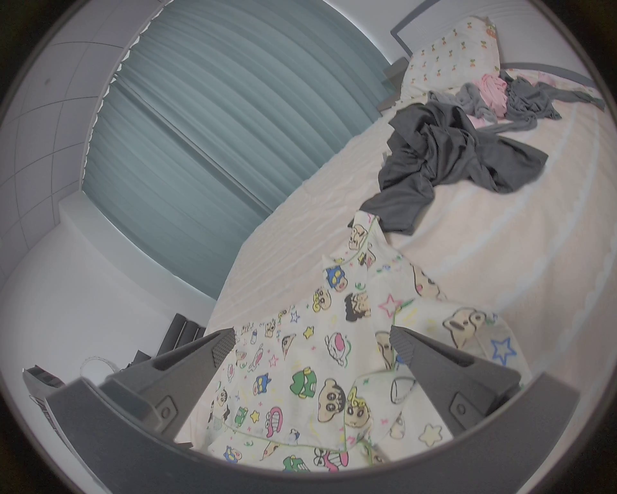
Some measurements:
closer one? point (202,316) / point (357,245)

Point (357,245)

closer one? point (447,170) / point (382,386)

Point (382,386)

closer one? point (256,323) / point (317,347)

Point (317,347)

